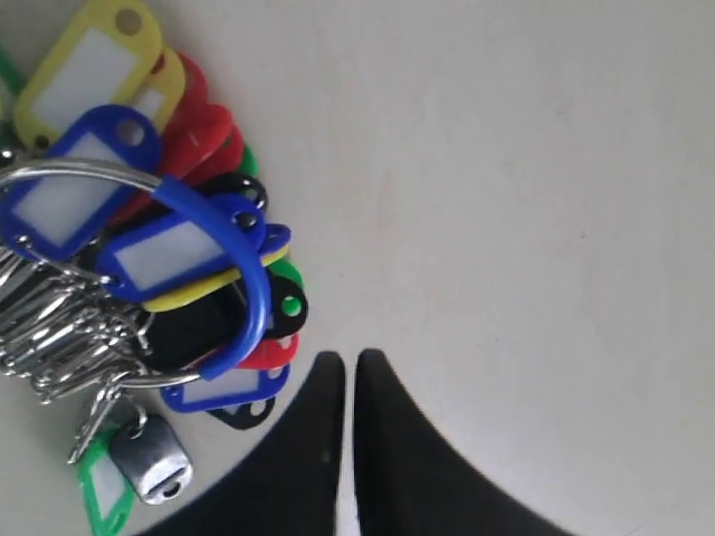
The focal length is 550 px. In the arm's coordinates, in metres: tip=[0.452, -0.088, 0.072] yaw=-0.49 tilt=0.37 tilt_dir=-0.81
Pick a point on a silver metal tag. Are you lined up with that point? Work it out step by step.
Silver metal tag: at (151, 462)
Where the gripper would land: (286, 266)
Gap right in the picture ≈ -0.048 m
Gap up in the picture ≈ -0.073 m
Picture right, in the arm's axes = (cos(yaw), sin(yaw)) = (cos(-0.49), sin(-0.49)) = (0.882, -0.471)
Picture up, in the arm's axes = (-sin(yaw), cos(yaw)) = (0.471, 0.882)
Move = gap right × picture right + gap up × picture up = -0.048 × (0.882, -0.471) + (-0.073) × (0.471, 0.882) = (-0.077, -0.042) m
Goal = tip + move = (0.452, -0.088) + (-0.077, -0.042) = (0.375, -0.130) m
Distance to move = √((-0.077)² + (-0.042)²) = 0.088 m
Lined up (within 0.02 m)? 0.088 ≥ 0.02, so no
